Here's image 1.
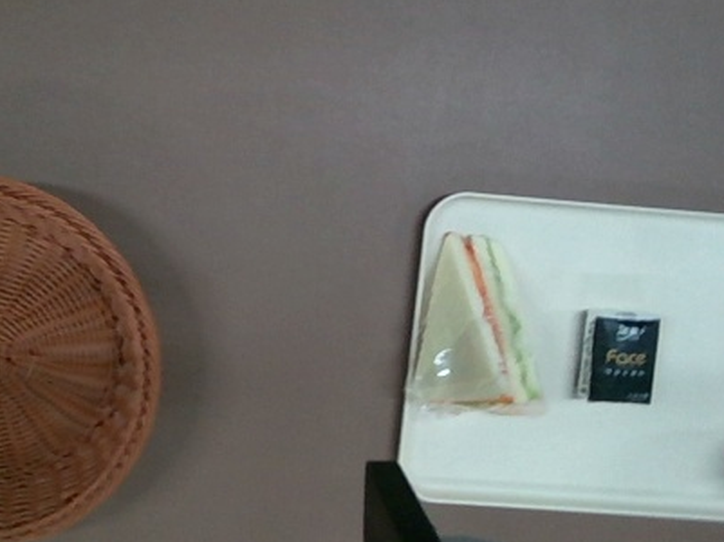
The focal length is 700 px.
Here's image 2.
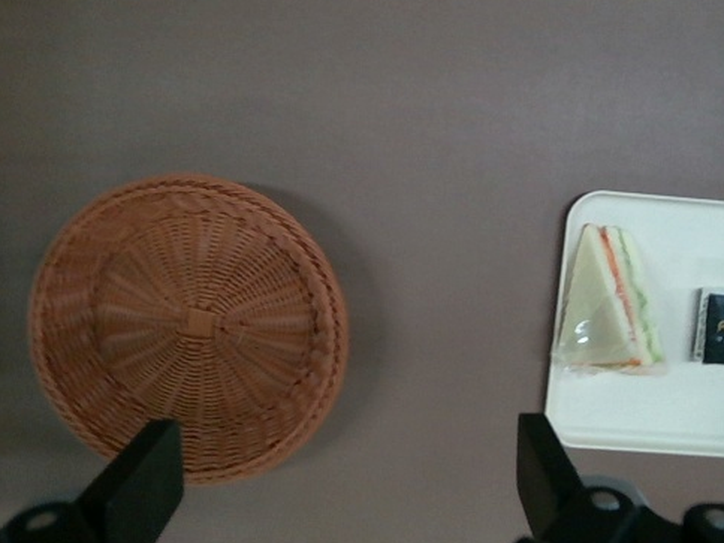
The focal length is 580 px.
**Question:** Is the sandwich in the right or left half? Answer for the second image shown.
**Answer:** right

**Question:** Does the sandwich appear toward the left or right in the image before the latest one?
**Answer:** right

